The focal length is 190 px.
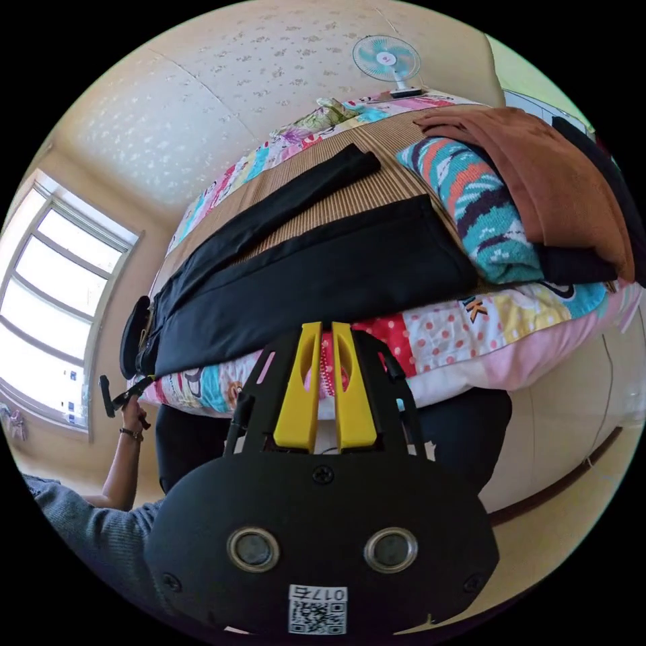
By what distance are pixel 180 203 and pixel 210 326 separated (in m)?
2.199

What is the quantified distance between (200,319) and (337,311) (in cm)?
39.0

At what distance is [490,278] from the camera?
187 millimetres

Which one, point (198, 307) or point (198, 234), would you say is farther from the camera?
point (198, 234)

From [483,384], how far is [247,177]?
140.0cm

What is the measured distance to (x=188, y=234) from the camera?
106.8cm

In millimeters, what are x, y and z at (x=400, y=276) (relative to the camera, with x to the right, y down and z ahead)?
(111, -77, 253)

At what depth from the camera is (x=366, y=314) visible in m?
0.259

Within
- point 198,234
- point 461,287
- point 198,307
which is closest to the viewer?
point 461,287

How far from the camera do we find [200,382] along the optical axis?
0.405m

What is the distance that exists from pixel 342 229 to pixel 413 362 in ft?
0.872

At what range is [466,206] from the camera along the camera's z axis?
0.614ft

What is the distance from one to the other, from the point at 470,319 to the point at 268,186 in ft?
2.860

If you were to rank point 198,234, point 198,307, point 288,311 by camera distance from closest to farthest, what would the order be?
1. point 288,311
2. point 198,307
3. point 198,234

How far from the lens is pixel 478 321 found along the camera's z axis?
195 millimetres

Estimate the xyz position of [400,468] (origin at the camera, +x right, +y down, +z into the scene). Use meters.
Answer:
(0.023, 0.041, 0.045)

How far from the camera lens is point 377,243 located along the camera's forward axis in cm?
28.8

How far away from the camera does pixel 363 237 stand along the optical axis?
0.304m

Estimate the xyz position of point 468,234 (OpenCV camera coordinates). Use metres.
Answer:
(0.205, -0.135, 0.200)

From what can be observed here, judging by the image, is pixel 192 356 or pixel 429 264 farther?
pixel 192 356

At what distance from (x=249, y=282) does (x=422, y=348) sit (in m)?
0.358

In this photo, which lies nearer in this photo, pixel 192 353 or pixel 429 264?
pixel 429 264

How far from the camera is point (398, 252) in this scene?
267 millimetres
